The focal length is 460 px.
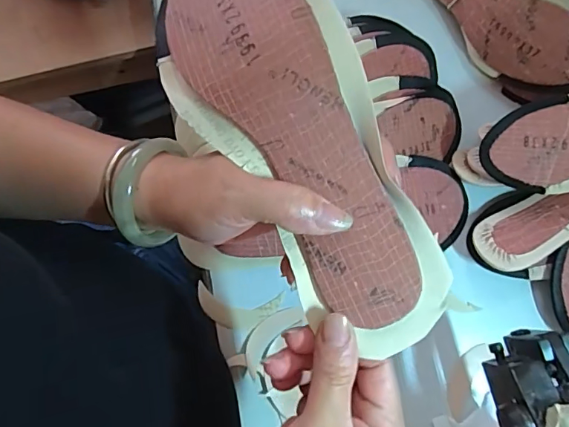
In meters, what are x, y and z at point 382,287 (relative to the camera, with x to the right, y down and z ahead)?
(0.050, 0.037, 0.237)

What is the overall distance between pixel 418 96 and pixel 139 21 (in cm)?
35.5

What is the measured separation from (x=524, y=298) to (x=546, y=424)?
0.20m

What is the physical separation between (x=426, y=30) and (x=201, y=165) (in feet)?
1.09

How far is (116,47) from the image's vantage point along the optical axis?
54.6 centimetres

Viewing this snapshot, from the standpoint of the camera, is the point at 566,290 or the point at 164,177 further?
the point at 566,290

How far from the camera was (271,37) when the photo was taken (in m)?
0.23

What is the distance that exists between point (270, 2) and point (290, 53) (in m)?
0.03

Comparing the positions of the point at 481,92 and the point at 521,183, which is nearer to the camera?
the point at 521,183

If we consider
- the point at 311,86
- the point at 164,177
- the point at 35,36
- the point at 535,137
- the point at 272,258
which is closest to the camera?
the point at 311,86

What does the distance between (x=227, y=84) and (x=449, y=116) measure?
27.5 centimetres

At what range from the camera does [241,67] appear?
230mm

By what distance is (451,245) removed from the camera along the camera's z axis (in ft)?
1.39

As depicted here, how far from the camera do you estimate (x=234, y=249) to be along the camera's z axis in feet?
1.41

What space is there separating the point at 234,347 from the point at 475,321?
21.3 centimetres

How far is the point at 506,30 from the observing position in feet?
1.34

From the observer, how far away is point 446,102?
1.419 ft

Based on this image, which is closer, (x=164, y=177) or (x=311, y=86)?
(x=311, y=86)

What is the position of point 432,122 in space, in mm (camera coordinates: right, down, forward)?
(141, -87, 424)

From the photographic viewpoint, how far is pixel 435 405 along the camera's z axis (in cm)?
39.9

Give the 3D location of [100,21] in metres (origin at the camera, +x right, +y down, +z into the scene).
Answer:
(-0.225, -0.236, 0.556)

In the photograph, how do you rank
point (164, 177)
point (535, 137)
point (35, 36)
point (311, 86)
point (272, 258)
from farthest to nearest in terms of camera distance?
1. point (35, 36)
2. point (272, 258)
3. point (535, 137)
4. point (164, 177)
5. point (311, 86)

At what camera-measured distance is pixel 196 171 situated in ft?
0.84
